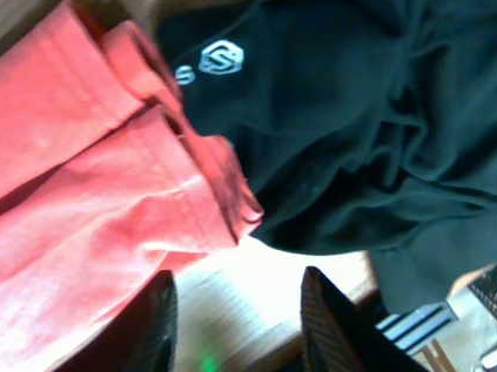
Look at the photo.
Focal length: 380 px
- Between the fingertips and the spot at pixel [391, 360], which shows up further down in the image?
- The spot at pixel [391, 360] is further down in the image.
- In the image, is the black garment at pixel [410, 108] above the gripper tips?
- Yes.
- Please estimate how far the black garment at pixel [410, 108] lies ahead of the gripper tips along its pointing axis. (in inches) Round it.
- It's 5 inches.
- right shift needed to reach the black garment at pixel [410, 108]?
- Yes.
